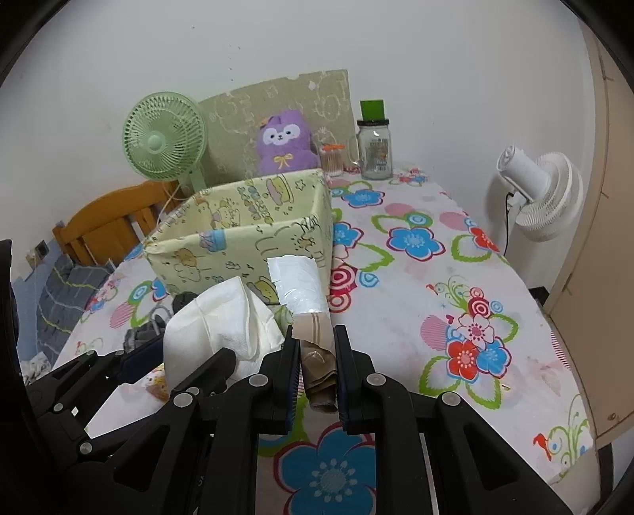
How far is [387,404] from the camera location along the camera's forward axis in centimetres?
6.4

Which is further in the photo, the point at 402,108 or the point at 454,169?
the point at 454,169

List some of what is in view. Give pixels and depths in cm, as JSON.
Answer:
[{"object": "plastic-wrapped white roll", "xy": [299, 283], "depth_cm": 13.1}]

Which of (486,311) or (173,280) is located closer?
(486,311)

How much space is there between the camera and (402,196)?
439mm

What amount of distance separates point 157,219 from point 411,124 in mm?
895

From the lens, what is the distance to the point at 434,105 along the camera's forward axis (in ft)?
1.655

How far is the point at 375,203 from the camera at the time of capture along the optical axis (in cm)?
42.7

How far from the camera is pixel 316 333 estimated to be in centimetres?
10.5

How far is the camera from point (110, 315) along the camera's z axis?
11.62 inches

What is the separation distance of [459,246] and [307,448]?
30.3 centimetres

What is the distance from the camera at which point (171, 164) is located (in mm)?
431

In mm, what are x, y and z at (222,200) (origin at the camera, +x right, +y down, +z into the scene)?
(-140, -107, 341)

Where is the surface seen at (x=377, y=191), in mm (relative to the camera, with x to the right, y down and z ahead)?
(128, -162, 469)

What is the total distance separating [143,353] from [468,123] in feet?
2.766

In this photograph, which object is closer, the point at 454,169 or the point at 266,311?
the point at 266,311

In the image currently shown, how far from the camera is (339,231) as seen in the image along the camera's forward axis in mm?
366

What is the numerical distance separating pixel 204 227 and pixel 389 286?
10.86 inches
